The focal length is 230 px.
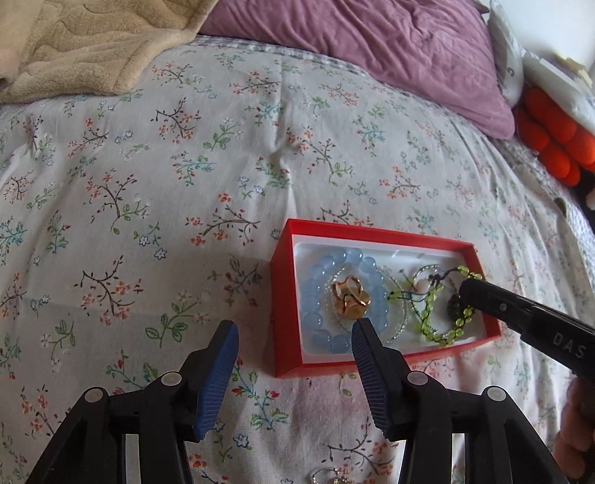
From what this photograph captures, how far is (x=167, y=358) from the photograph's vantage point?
0.153m

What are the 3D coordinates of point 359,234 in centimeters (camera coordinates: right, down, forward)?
(4.5, -1.1, 19.4)

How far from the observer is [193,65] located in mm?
286

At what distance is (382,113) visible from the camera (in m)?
0.336

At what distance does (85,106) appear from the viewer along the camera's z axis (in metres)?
0.230

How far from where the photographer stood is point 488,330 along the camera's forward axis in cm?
18.9

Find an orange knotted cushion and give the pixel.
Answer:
[550,138]

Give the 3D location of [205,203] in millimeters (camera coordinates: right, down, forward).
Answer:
(-79, -40, 221)

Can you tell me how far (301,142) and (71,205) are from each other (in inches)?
9.69

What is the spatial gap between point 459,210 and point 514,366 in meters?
0.217

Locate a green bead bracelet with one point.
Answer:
(431, 328)

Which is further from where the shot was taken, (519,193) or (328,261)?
(519,193)

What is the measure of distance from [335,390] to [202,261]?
5.36 inches

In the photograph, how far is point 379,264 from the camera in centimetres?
20.1

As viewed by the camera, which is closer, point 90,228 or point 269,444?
point 269,444

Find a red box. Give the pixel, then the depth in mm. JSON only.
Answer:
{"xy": [286, 298], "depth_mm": 165}

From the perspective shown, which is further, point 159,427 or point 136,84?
point 136,84

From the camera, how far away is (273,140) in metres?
0.279

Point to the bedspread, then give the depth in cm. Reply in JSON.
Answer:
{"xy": [186, 168], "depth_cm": 23.6}

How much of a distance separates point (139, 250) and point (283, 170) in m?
0.157

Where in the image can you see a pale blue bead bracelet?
(316, 298)

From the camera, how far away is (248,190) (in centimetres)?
24.1
